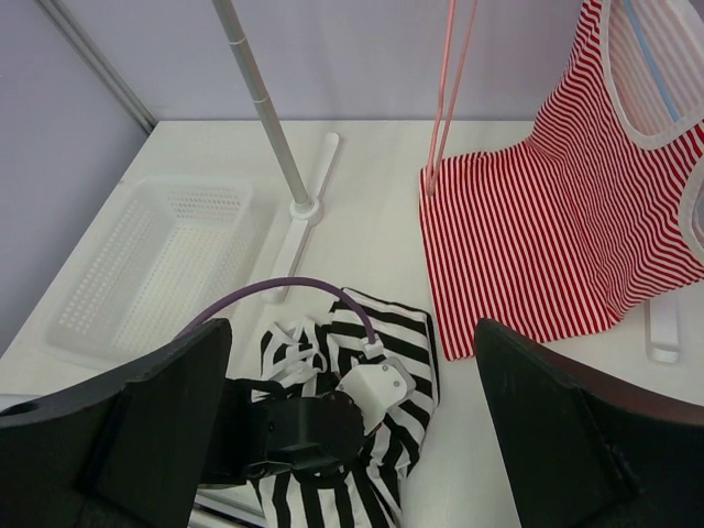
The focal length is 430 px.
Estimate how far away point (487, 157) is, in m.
0.726
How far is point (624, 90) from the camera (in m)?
0.430
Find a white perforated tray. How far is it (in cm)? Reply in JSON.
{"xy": [177, 252], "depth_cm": 80.3}
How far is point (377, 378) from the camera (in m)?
0.425
